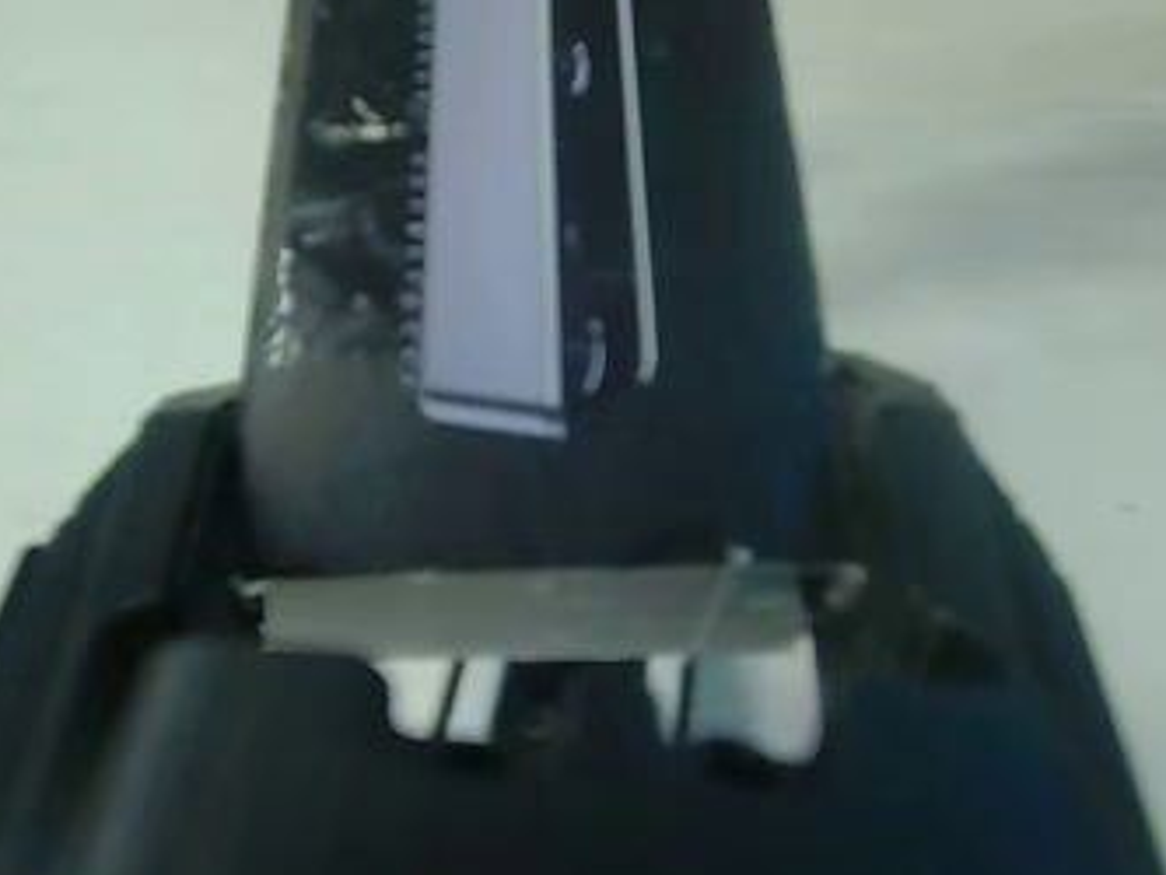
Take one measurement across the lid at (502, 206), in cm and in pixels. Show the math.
True size ≈ 5.2 cm
Edges: (267, 206), (800, 206)
Apparent size = 800 - 267 = 533 px
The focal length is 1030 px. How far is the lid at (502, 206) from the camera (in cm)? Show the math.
Distance = focal length × true size / apparent size = 1030 × 5.2 / 533 = 10.0 cm
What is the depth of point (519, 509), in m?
0.089
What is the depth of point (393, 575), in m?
0.088
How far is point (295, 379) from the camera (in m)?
0.094
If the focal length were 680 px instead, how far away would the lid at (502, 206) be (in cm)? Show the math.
Distance = focal length × true size / apparent size = 680 × 5.2 / 533 = 6.6 cm
